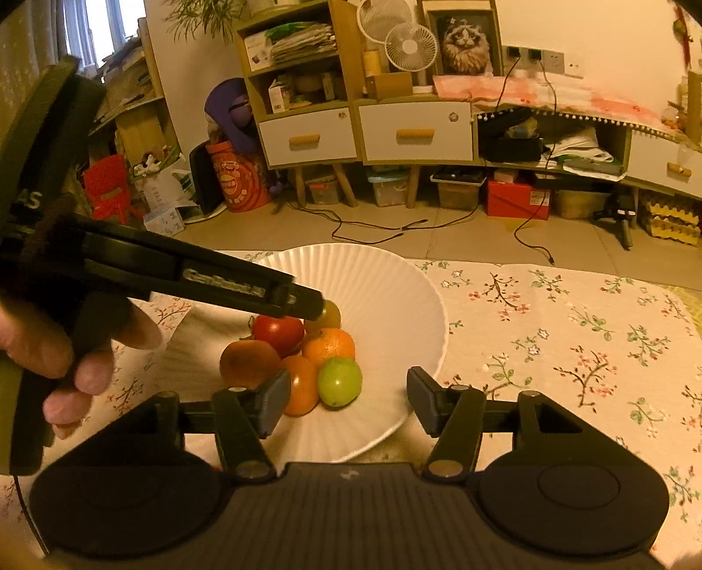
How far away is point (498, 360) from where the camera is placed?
0.216 metres

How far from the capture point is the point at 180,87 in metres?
1.321

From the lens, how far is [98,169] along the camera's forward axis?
1.241 metres

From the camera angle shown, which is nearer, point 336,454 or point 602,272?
point 336,454

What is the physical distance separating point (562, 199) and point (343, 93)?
0.861 meters

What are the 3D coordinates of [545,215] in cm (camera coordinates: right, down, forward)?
(67.6, -28.6, 95.1)

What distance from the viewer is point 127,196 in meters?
1.319

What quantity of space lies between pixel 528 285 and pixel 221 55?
1646 mm

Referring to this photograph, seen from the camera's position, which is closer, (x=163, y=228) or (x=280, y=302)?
(x=280, y=302)

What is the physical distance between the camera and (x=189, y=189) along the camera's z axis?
1516 millimetres

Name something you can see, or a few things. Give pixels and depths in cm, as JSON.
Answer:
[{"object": "floral tablecloth", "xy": [571, 329], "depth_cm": 21.8}]

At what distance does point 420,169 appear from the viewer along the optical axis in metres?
1.062

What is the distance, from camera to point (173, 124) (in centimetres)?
149.4

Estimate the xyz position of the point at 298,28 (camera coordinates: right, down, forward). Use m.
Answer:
(-0.168, -0.898, 0.800)

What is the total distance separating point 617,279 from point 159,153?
1.843m

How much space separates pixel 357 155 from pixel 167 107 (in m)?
1.288

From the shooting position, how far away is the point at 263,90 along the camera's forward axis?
3.375 feet

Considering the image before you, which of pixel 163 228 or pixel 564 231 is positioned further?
pixel 163 228
